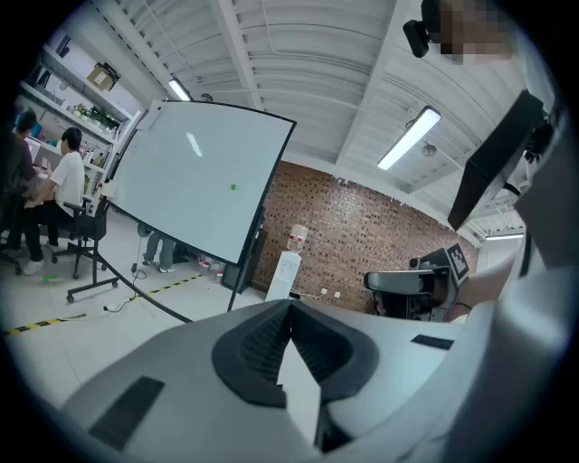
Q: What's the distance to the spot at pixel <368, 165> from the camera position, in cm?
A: about 252.5 cm
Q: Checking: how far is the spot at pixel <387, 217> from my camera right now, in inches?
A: about 98.5 in
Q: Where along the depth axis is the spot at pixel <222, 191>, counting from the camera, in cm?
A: about 69.0 cm
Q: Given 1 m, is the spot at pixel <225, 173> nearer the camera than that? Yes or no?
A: yes
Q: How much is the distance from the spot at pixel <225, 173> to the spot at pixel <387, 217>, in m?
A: about 3.000 m
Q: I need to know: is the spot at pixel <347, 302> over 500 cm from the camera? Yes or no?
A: no
